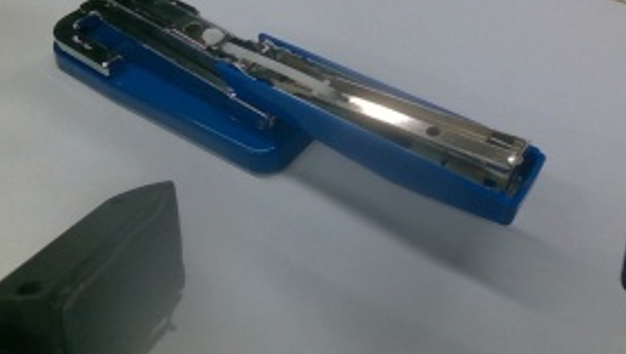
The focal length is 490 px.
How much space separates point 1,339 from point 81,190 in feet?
0.436

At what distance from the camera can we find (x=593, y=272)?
0.485 feet

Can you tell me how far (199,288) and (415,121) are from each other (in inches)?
3.33

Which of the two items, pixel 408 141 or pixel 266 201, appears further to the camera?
pixel 266 201

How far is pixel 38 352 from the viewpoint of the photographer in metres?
0.059

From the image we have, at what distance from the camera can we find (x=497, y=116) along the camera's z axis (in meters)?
0.196

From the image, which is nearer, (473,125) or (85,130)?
(473,125)

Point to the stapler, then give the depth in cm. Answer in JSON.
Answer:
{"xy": [297, 107], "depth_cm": 16.3}

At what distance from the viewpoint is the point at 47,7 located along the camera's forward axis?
0.265m

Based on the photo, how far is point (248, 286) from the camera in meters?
0.154

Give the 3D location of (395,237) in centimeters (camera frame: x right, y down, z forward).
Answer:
(2.8, 2.0, 16.2)

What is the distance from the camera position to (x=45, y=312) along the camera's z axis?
5.8cm

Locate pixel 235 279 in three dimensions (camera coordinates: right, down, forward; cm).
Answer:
(-2.4, 3.2, 15.6)

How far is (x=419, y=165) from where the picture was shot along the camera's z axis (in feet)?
0.461

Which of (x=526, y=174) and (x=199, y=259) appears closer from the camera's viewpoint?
(x=526, y=174)

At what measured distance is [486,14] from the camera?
243mm

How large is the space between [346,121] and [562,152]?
3.62 inches

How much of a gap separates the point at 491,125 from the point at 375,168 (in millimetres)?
67
